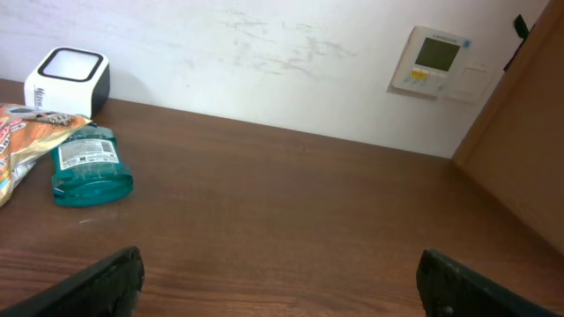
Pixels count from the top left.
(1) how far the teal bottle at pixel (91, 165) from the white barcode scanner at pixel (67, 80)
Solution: 8.1 inches
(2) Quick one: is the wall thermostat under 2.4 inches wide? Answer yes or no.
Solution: no
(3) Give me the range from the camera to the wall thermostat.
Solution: 23.7 inches
